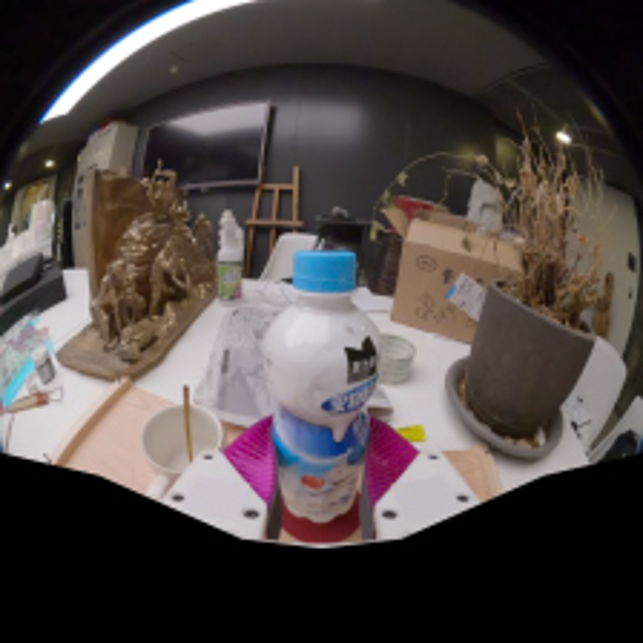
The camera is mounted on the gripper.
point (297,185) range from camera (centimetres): 193.6
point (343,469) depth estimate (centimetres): 11.3
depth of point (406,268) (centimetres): 58.4
